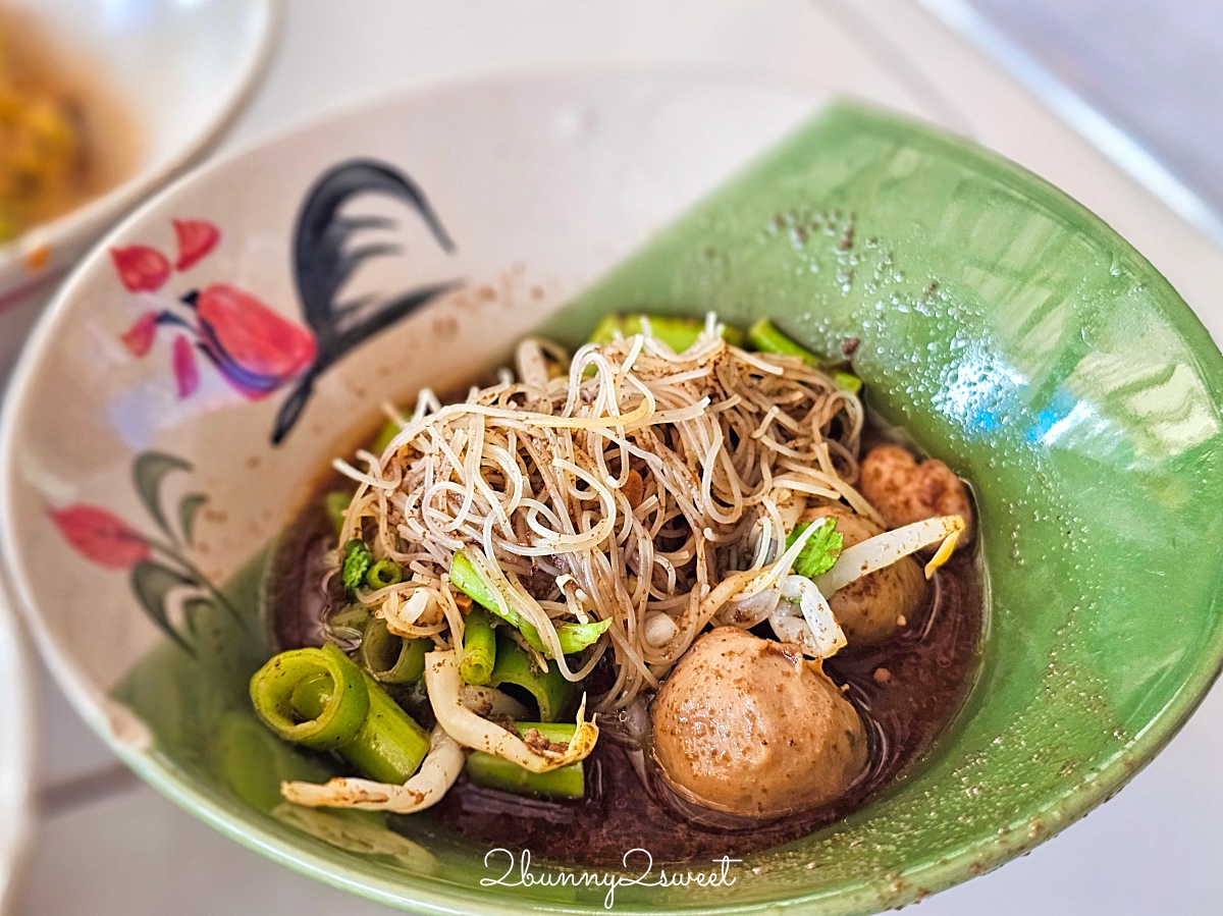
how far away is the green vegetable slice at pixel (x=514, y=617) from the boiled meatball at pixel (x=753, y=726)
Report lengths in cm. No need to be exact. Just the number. 4
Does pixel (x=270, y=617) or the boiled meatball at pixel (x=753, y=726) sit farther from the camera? pixel (x=270, y=617)
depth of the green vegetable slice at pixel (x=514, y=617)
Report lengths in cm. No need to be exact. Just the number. 21
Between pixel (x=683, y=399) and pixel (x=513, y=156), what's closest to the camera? pixel (x=683, y=399)
